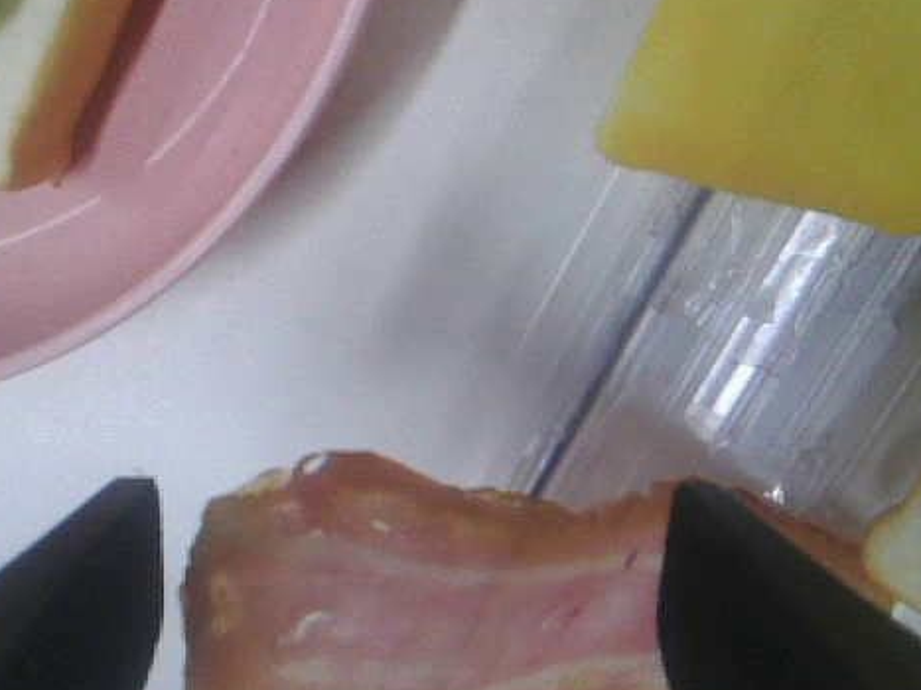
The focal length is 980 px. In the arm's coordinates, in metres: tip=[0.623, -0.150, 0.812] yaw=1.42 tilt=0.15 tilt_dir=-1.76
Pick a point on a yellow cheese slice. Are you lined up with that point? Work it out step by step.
Yellow cheese slice: pixel (831, 38)
Spot straight below the gripper: (417, 554)
Gap right in the image ≈ 0.046 m
Gap up in the image ≈ 0.060 m
Image right, in the arm's axes = (cos(yaw), sin(yaw)) = (cos(1.42), sin(1.42)) = (0.150, 0.989)
Image up, in the arm's axes = (-sin(yaw), cos(yaw)) = (-0.989, 0.150)
Move = gap right × image right + gap up × image up = 0.046 × (0.150, 0.989) + 0.060 × (-0.989, 0.150) = (-0.052, 0.054) m
New position = tip + move = (0.623, -0.150) + (-0.052, 0.054) = (0.571, -0.096) m
Length of the move = √((-0.052)² + 0.054²) = 0.075 m
Lined up (within 0.02 m)? 0.075 ≥ 0.02, so no
